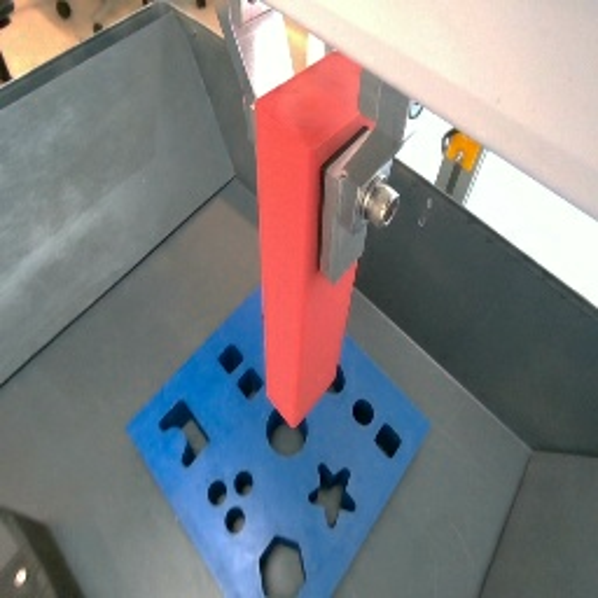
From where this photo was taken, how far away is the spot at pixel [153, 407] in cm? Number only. 38.8
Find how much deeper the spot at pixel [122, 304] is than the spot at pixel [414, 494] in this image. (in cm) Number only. 9.7
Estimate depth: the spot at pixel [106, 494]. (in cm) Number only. 39.8
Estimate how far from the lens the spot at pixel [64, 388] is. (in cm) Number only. 44.8
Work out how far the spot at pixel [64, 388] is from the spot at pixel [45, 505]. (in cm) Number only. 10.3
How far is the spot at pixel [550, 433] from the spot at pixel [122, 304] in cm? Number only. 54.1
